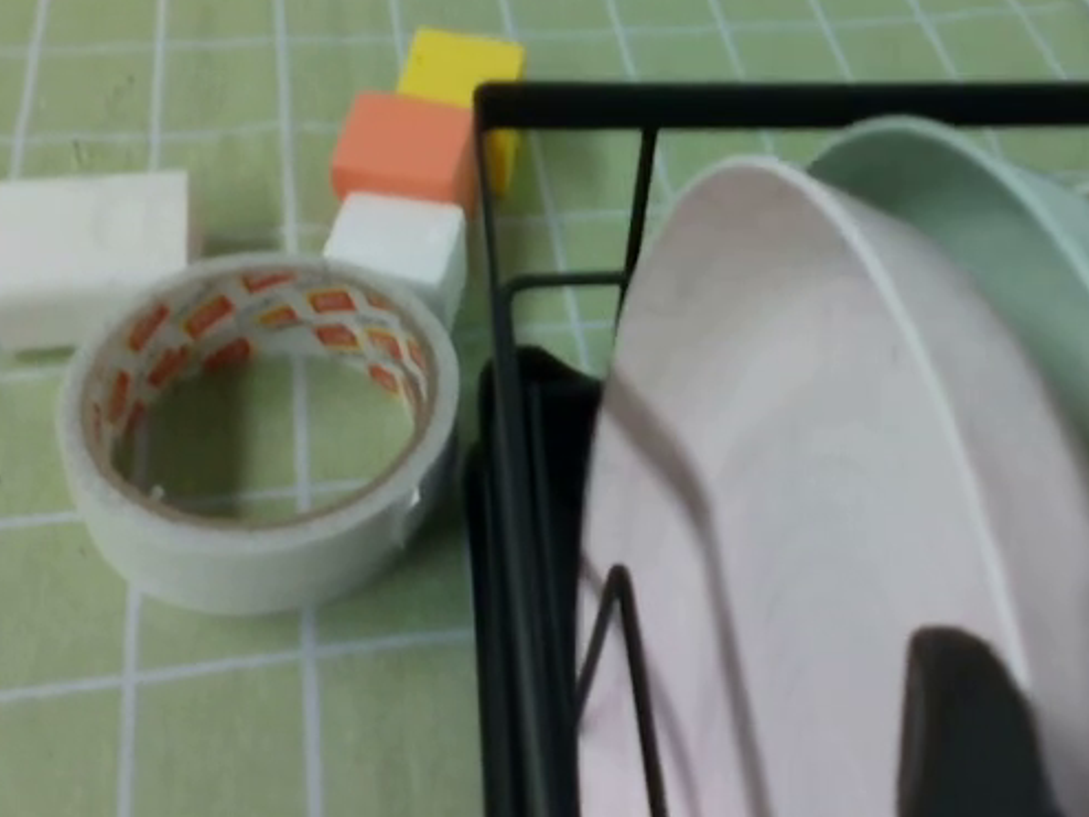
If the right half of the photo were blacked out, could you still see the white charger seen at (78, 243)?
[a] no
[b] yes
b
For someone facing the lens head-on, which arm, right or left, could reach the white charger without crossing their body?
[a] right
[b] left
a
